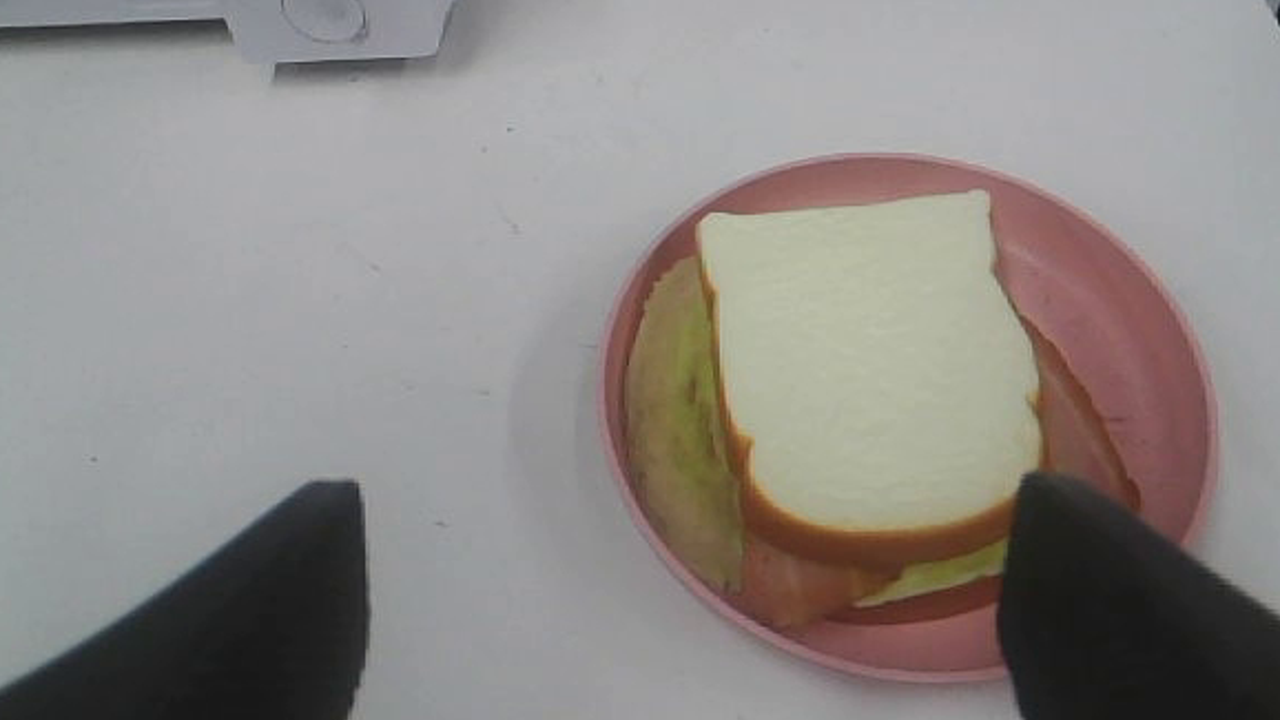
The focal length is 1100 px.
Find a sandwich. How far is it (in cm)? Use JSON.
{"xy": [844, 399], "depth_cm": 35.1}
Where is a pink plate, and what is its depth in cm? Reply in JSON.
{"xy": [1070, 278], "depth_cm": 42.6}
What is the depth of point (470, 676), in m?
0.355
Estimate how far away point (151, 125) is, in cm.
52.6
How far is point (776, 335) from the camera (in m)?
0.368
